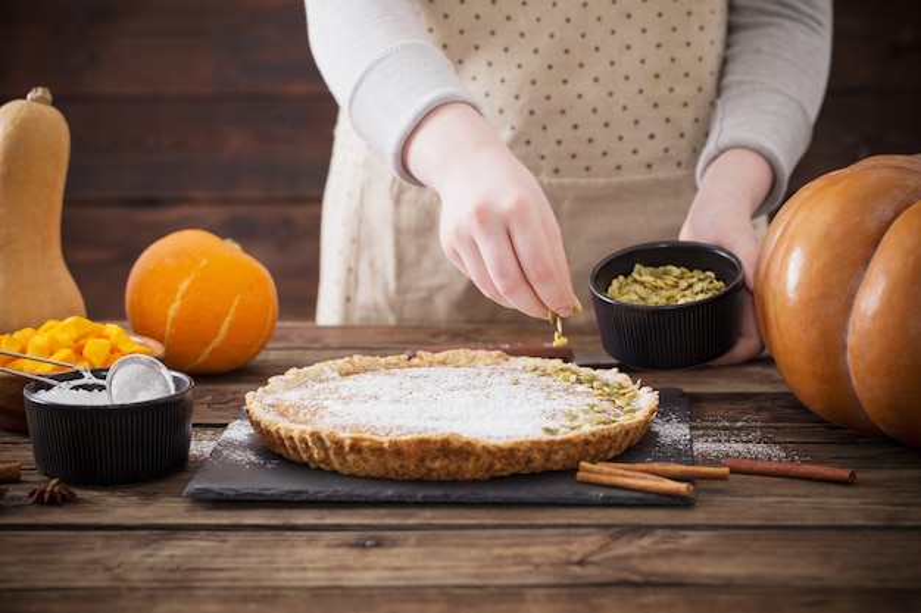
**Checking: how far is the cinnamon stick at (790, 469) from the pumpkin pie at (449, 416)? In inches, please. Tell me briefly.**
8.2 in

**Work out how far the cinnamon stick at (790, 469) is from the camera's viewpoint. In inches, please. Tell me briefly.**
Roughly 38.4 in from the viewpoint.

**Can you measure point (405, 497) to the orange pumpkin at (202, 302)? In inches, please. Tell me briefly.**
~13.2 in

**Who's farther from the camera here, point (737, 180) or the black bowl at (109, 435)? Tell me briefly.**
Point (737, 180) is farther.

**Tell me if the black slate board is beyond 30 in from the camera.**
Yep

